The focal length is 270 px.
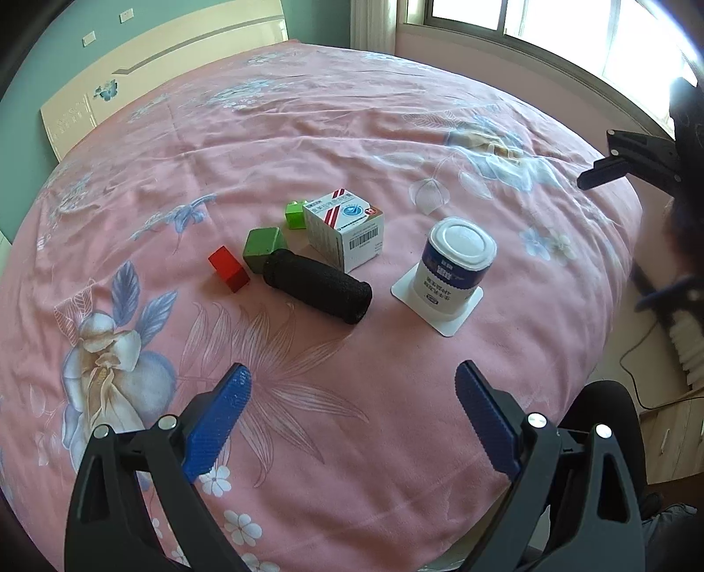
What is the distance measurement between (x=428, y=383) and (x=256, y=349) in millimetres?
127

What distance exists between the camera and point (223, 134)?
392 millimetres

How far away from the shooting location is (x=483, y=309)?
203 mm

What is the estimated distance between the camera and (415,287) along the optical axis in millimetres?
205

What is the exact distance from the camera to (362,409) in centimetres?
16.4

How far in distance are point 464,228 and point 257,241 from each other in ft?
0.542

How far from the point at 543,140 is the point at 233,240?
619 millimetres

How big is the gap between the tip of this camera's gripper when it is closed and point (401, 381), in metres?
0.058

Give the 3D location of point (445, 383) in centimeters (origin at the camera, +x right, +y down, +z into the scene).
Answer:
(6.2, 6.2, 17.0)

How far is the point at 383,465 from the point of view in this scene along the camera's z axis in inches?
5.70

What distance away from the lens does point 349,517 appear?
12.8cm

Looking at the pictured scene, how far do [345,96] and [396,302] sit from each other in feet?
1.593

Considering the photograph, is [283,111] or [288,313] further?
[283,111]

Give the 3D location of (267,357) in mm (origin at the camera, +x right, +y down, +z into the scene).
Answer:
(-64, 48, 187)

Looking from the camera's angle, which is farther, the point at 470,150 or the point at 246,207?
the point at 470,150

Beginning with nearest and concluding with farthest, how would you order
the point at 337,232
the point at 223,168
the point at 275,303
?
the point at 337,232 < the point at 275,303 < the point at 223,168

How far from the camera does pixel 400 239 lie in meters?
0.248

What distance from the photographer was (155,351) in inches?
7.09

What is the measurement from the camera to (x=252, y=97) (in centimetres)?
50.0

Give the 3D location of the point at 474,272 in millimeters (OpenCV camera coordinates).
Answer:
(74, -12, 155)

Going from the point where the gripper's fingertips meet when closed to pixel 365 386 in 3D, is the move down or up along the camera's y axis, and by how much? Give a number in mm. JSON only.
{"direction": "down", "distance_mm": 27}

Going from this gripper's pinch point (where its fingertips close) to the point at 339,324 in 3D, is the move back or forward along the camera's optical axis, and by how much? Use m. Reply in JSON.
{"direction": "forward", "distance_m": 0.067}

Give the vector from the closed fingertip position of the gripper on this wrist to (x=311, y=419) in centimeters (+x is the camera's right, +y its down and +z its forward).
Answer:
(-2.9, 4.9, 3.1)

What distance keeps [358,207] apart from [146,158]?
1.715 ft

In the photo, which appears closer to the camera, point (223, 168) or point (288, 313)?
point (288, 313)

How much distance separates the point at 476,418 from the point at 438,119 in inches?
18.10

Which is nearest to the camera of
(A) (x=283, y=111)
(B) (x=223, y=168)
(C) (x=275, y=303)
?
(C) (x=275, y=303)
